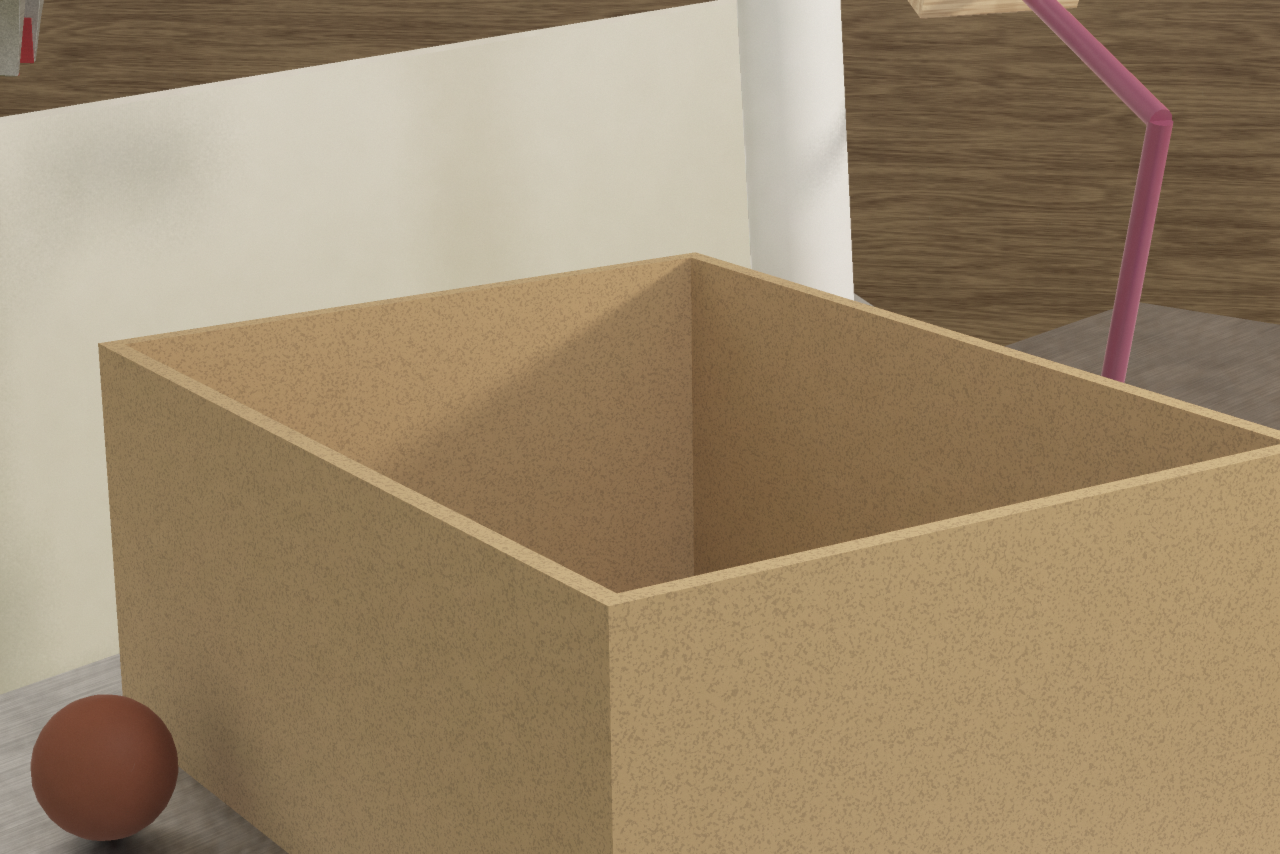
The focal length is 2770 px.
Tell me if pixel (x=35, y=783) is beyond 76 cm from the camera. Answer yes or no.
Yes.
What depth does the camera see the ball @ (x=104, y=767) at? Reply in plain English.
About 105.3 cm from the camera.
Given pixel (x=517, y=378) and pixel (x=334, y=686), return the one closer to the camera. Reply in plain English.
It's pixel (x=334, y=686).
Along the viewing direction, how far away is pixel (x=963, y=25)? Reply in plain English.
I'd estimate 346.8 cm.
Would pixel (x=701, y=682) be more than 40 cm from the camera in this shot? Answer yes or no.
Yes.
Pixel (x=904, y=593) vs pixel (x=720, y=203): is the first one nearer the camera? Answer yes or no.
Yes.
